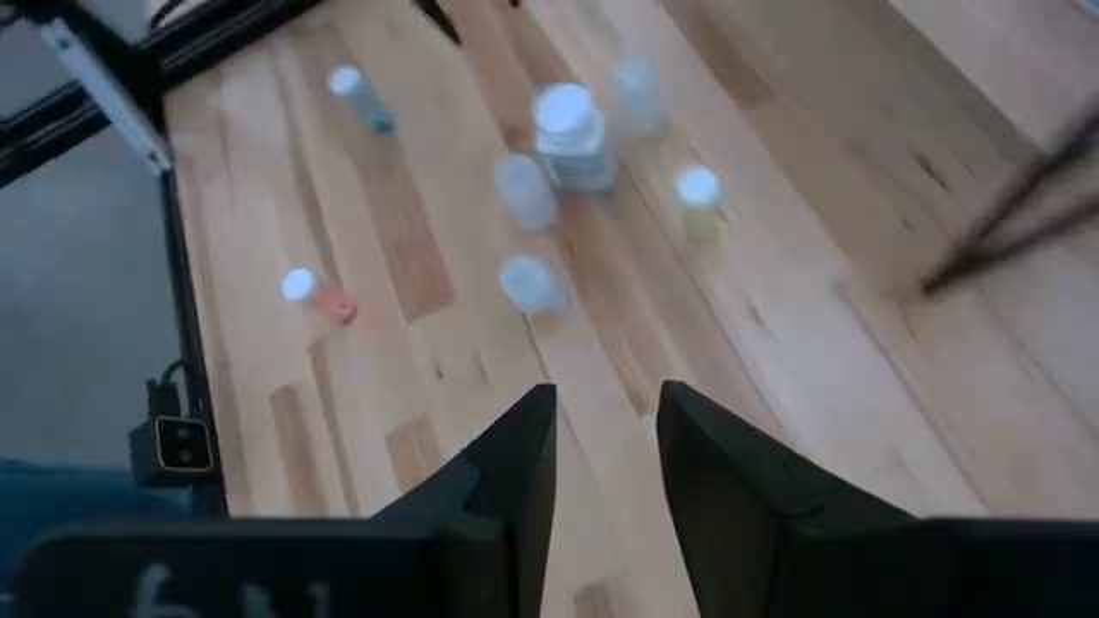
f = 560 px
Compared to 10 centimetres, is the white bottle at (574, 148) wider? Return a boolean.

False

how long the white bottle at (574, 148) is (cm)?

8.2

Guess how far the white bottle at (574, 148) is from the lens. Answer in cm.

38.0

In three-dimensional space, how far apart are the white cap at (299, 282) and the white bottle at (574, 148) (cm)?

22.2

